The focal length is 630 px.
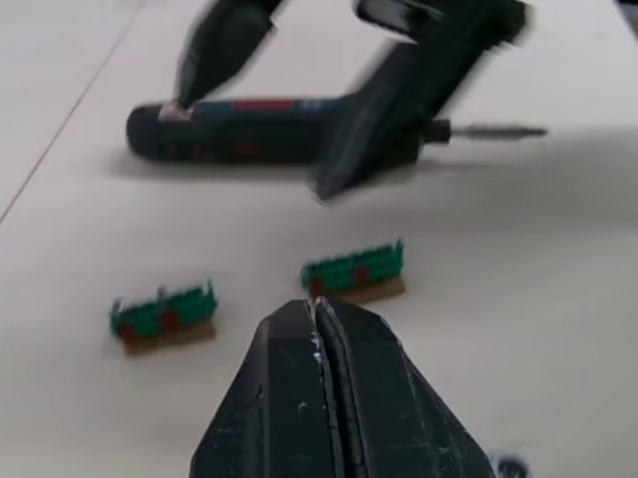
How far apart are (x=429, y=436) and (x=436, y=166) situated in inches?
11.65

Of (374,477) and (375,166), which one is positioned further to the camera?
(375,166)

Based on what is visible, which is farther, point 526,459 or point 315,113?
point 315,113

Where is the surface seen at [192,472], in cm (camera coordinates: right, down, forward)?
(-1.3, 2.4, 6.3)

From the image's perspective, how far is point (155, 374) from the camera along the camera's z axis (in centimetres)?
25.1

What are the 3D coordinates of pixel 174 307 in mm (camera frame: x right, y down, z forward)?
(-61, 29, 258)

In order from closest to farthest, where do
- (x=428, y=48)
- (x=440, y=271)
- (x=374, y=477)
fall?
(x=374, y=477) → (x=428, y=48) → (x=440, y=271)

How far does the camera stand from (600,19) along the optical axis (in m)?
0.483

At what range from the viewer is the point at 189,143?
345 millimetres

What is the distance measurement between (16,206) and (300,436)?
33.1cm

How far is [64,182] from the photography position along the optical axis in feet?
1.175

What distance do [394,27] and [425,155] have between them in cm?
10.8

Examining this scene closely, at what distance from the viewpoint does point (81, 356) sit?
0.850 ft

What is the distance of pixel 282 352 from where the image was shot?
73 mm

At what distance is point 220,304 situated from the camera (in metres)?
0.279

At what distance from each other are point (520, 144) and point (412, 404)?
322 millimetres

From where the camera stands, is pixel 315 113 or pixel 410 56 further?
pixel 315 113

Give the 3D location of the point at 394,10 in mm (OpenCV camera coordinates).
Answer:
(29, -89, 252)

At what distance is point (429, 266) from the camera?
29.3cm

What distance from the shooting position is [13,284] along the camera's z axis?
0.294 m

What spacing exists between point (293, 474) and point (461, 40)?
0.176 meters

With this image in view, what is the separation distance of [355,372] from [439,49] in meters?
0.159

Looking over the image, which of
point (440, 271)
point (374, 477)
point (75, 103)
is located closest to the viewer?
point (374, 477)
